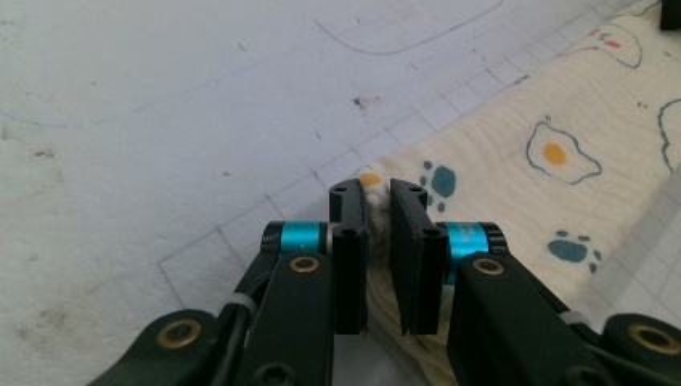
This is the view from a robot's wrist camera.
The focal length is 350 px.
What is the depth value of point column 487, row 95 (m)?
0.18 meters

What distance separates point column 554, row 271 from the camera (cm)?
10 centimeters

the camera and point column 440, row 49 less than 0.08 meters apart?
No

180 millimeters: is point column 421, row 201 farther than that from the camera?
No

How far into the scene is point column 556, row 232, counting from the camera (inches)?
4 inches

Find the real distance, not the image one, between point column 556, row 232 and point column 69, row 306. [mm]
148 millimeters

